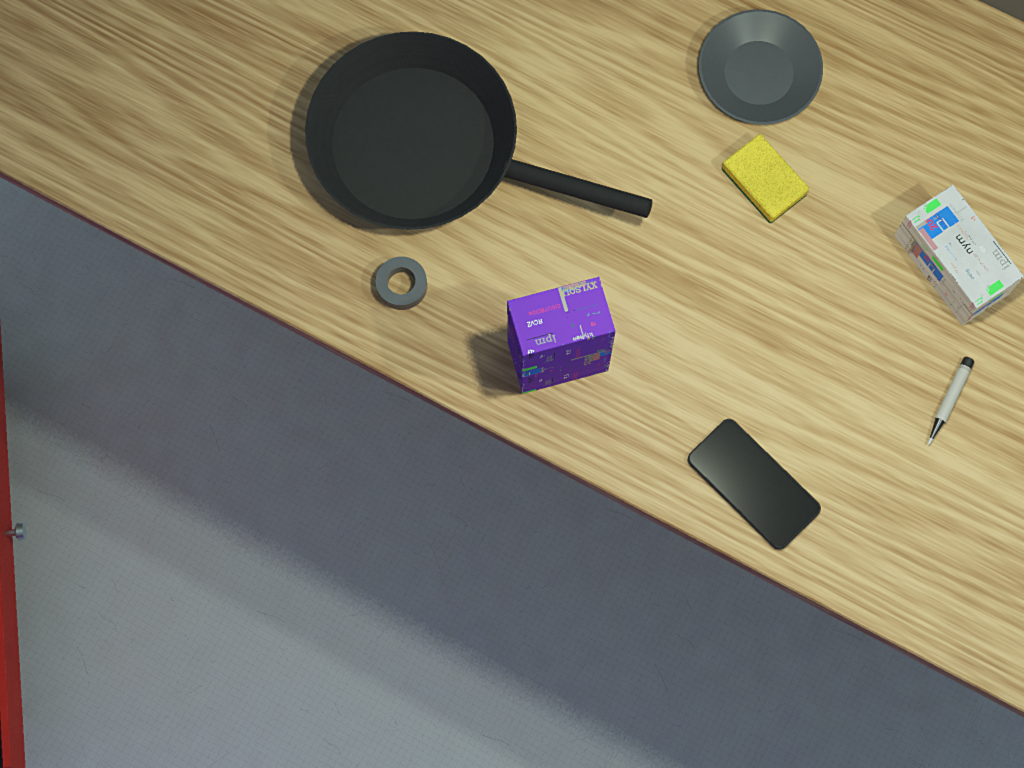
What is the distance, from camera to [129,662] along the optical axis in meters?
2.926

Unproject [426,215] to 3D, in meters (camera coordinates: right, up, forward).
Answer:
(-0.097, 0.192, 2.172)

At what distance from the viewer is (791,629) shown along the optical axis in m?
2.936

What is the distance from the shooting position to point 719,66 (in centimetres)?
221.2

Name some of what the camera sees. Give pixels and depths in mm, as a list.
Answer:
- plate (761, 66): 2216 mm
- sponge (765, 178): 2161 mm

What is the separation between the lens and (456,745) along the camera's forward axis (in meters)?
2.893

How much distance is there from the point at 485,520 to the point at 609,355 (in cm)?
96.0

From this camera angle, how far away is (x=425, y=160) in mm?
2188

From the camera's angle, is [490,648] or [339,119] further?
[490,648]

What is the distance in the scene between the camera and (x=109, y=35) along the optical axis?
87.89 inches

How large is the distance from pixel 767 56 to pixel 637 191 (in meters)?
0.226

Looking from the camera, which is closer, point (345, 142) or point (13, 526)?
point (345, 142)

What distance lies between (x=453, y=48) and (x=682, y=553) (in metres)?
1.067

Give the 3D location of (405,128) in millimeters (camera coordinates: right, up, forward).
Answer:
(-123, 295, 2198)

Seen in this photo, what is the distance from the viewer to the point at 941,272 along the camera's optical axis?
210.6cm

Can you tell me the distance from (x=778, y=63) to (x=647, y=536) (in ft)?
3.204

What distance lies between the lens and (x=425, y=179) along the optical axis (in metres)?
2.183

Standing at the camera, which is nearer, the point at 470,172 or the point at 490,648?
the point at 470,172
